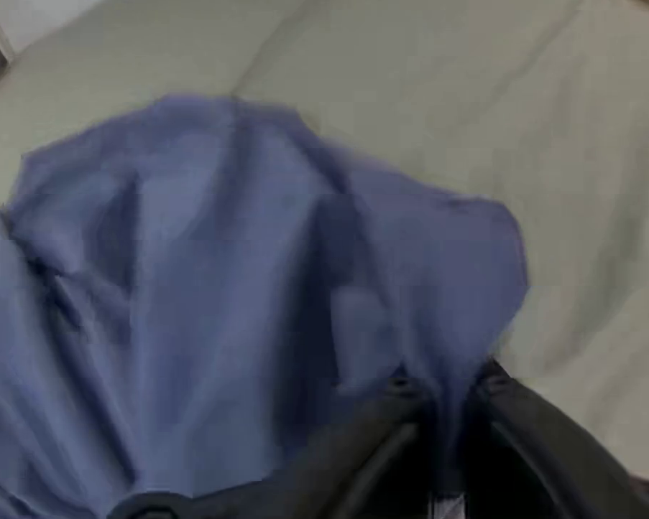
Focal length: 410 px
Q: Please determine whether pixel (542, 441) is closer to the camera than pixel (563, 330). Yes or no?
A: yes
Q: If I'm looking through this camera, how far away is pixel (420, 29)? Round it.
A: 0.32m
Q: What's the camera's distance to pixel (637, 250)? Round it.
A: 0.16m
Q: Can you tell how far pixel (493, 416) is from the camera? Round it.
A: 0.08m
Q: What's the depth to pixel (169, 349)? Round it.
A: 0.19m
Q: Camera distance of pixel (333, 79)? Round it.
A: 0.31m
